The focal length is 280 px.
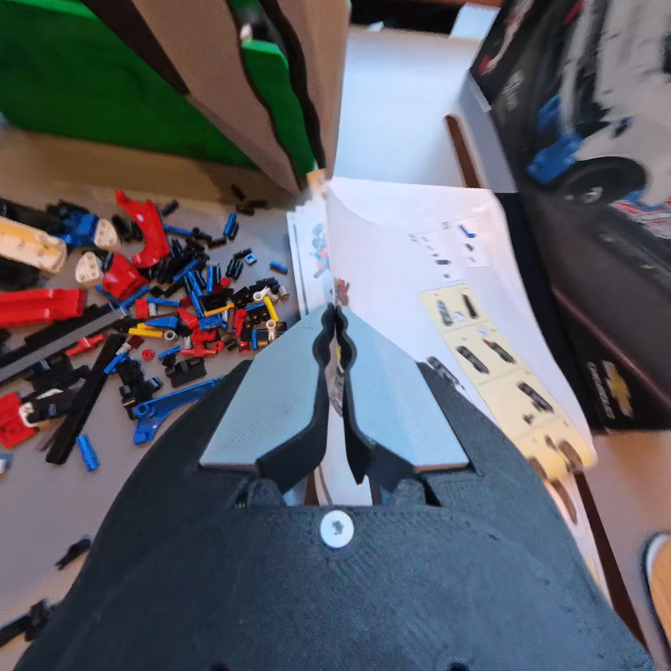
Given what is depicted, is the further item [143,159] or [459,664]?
[143,159]

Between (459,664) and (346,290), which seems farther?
(346,290)

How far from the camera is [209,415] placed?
0.076 m

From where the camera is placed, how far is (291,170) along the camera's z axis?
132mm

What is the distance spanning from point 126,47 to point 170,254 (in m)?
0.128

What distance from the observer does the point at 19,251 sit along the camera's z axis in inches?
8.32

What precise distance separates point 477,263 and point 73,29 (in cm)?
32.7

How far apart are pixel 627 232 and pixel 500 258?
84mm

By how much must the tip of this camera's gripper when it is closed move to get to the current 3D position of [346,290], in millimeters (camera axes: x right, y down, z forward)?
(9, -22, 75)

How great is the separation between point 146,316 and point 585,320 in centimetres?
36.4

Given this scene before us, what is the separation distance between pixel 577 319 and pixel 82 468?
0.400 meters

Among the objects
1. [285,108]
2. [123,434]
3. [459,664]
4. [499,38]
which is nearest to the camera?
[459,664]

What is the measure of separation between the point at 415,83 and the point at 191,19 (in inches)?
14.62

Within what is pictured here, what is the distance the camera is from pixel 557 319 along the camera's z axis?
0.870 feet

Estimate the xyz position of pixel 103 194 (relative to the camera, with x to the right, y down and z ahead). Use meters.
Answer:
(-0.201, -0.122, 0.244)

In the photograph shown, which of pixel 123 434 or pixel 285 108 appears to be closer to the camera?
pixel 123 434

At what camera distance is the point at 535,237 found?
293mm

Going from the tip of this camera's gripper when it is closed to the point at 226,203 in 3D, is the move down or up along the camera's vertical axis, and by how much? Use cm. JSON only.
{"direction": "up", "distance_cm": 10.7}

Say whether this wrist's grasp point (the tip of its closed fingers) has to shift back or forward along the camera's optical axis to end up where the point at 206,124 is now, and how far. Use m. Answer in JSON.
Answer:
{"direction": "forward", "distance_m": 0.076}

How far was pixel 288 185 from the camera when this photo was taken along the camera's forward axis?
143mm

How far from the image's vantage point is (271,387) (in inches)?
3.35

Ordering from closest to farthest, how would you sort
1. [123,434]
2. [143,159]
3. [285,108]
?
[123,434], [285,108], [143,159]

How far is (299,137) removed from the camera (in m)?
0.233

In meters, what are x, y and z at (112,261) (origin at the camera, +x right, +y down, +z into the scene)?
(-0.176, -0.058, 0.222)

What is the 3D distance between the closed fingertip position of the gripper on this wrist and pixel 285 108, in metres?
0.170

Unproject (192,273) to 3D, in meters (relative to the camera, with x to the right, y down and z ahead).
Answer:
(-0.116, -0.050, 0.227)

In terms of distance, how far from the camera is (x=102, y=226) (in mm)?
226
